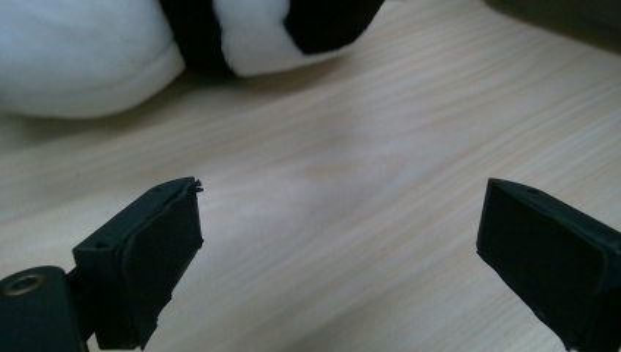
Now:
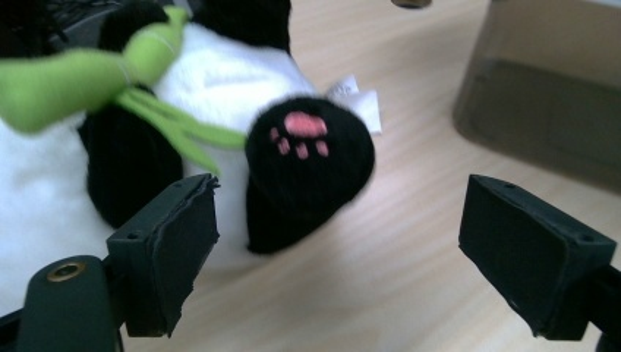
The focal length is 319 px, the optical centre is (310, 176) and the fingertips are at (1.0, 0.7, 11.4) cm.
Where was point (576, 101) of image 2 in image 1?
out of view
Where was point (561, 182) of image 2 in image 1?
[590, 51]
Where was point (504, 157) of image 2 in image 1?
[535, 27]
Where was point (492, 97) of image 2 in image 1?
out of view
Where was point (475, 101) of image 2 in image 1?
out of view
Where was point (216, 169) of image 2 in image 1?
out of view
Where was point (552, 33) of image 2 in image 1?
out of view
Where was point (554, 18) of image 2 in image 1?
out of view
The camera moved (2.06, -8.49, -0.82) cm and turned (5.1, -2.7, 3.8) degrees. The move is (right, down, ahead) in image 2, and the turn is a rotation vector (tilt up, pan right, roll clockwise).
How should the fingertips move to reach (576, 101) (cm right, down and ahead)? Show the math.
In image 1: out of view, so can't triangulate
Depth ≈ 18.4 cm
Right of the camera ≈ 15.5 cm
Down from the camera ≈ -4.3 cm
Offset = (right, down, depth) − fingertips = (15.5, -4.3, 18.4) − (1.0, 0.7, 11.4) = (14.5, -5.0, 7.0) cm
Between the fingers? no
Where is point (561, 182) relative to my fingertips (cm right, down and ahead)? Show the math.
In image 1: (590, 51)
Lens distortion: small
Without the rotation = (590, 51) rotated by (-5.1, 2.7, -3.8) degrees = (599, 60)
Shift in y = 60 − 182 = -122 px
Pixels from centre = 60 − 176 = -116 px
Depth = (focal length × move down − pixels from centre × move ahead) ÷ shift = (319 × (-8.49) − (-116) × (-0.82)) ÷ (-122) = (-2708.31 − 95.12) ÷ (-122) = -2803.43 ÷ (-122) = 23.0 cm
Right of the camera ≈ 18.3 cm
Down from the camera ≈ 0.5 cm
Offset = (right, down, depth) − fingertips = (18.3, 0.5, 23.0) − (1.0, 0.7, 11.4) = (17.3, -0.2, 11.6) cm
Between the fingers? no
